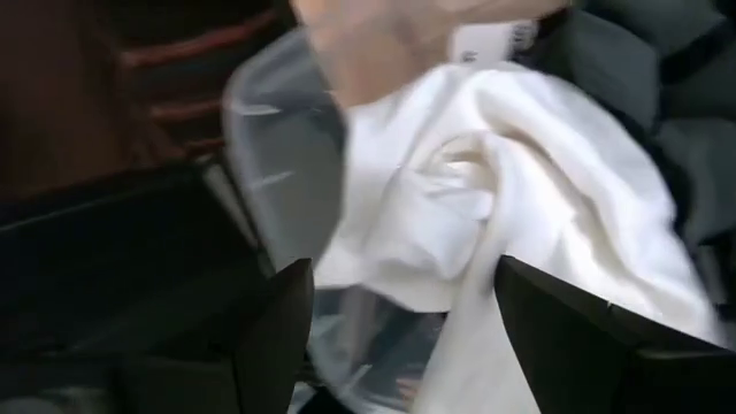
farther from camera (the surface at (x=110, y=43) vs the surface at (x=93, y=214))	The surface at (x=93, y=214).
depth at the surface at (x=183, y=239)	1.7 meters.
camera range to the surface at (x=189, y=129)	0.6 meters.
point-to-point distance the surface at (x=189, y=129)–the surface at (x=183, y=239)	1.3 meters.
